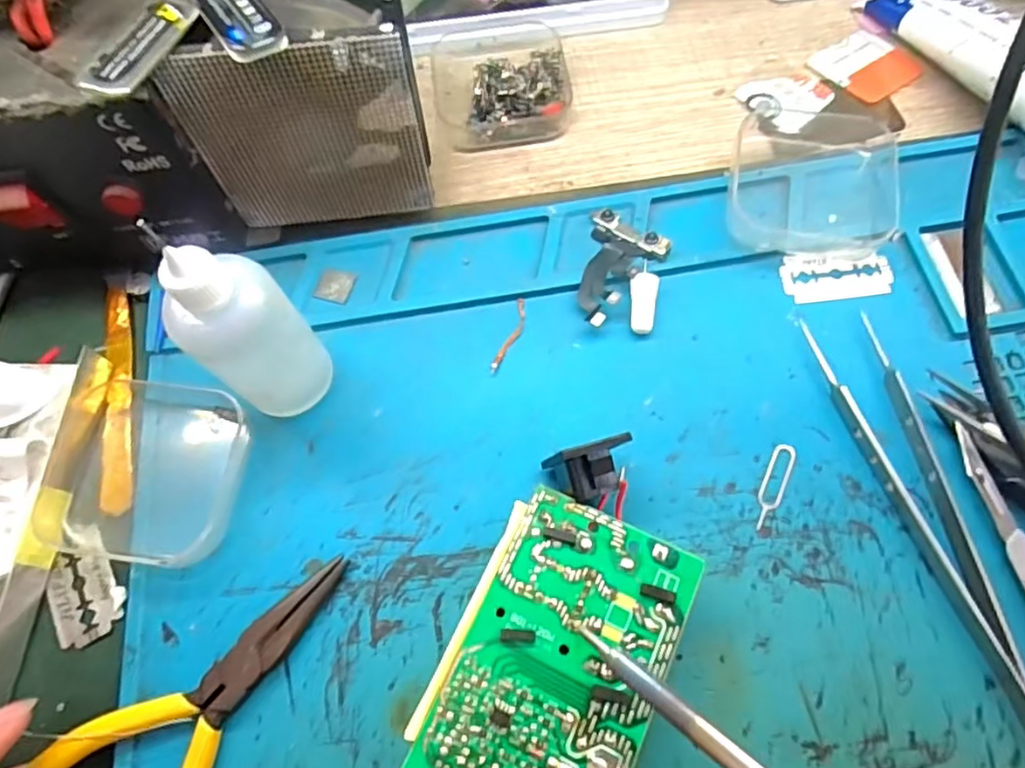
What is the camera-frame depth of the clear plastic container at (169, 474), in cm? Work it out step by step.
Edges: (49, 473), (243, 473)
True size across the view ≈ 7.0 cm
Size in pixels = 243 - 49 = 194 px
Focal length ≈ 620 px
Depth = focal length × true size / size in pixels = 620 × 7.0 / 194 = 22.4 cm
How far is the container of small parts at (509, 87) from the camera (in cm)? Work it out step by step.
Edges: (433, 98), (570, 77)
True size across the view ≈ 6.5 cm
Size in pixels = √((570 - 433)² + (98 - 77)²) = 139 px
Depth = focal length × true size / size in pixels = 620 × 6.5 / 139 = 29.0 cm
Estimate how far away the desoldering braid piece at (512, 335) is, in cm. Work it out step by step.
Edges: (524, 300), (494, 374)
True size across the view ≈ 3.2 cm
Size in pixels = √((524 - 494)² + (374 - 300)²) = 80 px
Depth = focal length × true size / size in pixels = 620 × 3.2 / 80 = 24.8 cm
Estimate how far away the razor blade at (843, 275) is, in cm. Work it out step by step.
Edges: (781, 280), (894, 277)
True size across the view ≈ 4.5 cm
Size in pixels = √((894 - 781)² + (280 - 277)²) = 113 px
Depth = focal length × true size / size in pixels = 620 × 4.5 / 113 = 24.7 cm
